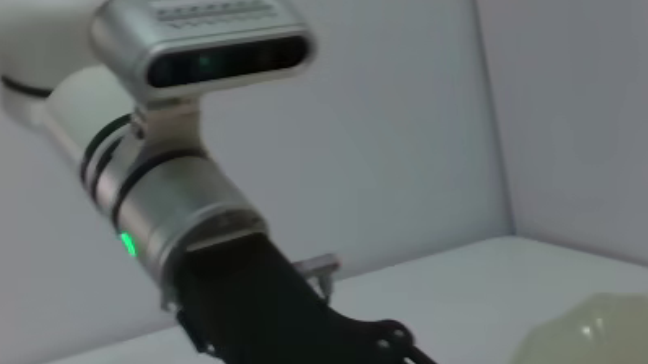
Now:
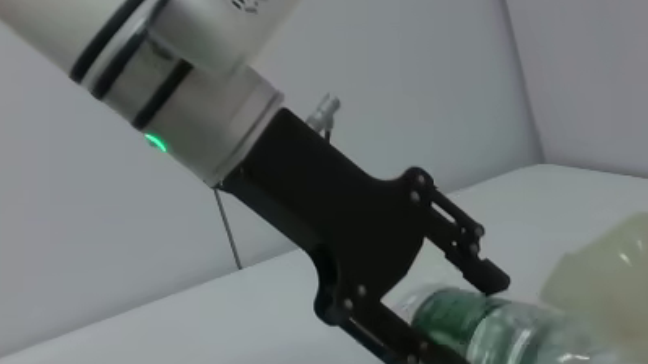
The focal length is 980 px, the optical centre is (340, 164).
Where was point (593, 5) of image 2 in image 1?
[571, 88]
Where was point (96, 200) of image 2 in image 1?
[71, 238]
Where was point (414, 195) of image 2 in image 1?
moved
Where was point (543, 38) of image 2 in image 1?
[520, 114]
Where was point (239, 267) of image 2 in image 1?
hidden
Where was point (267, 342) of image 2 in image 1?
out of view
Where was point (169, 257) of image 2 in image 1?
[138, 300]
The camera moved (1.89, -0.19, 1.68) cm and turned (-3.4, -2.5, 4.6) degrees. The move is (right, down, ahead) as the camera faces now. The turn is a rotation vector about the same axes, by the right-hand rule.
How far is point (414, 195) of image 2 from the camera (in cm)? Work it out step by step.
In image 1: it moved, so can't triangulate
Depth by eye ≈ 46.8 cm
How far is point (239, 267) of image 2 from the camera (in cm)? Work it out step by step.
In image 1: hidden, so can't triangulate
Depth by eye ≈ 92.7 cm
